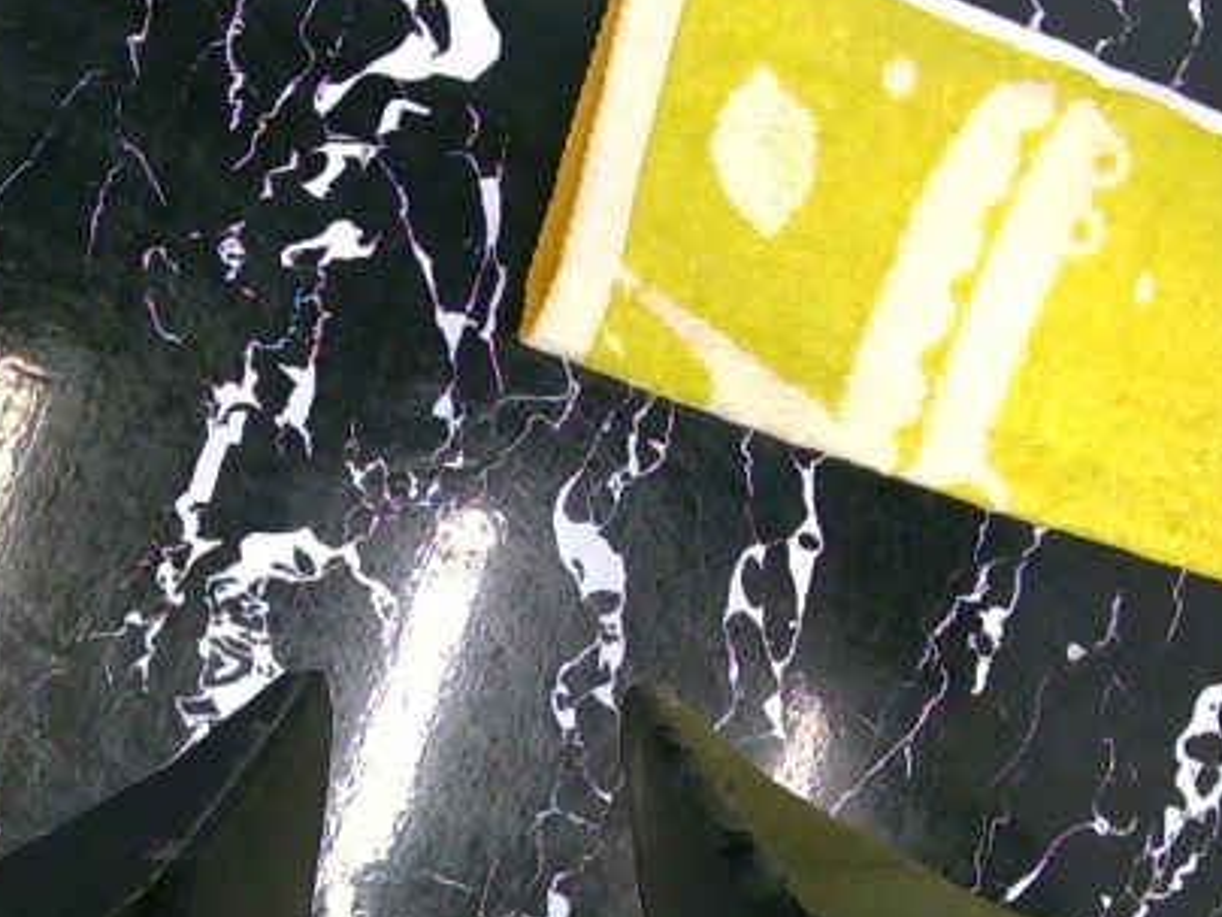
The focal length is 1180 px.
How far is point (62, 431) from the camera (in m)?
0.28
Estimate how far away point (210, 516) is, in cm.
28.9
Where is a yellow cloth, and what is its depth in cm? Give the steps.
Pixel: (866, 219)
Endpoints: (953, 494), (1113, 72)
Size in pixels = √((1113 − 953)² + (494 − 72)²) = 451 px
True size ≈ 12.8 cm
Depth = focal length × true size / size in pixels = 1180 × 12.8 / 451 = 33.5 cm
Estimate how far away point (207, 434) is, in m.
0.29
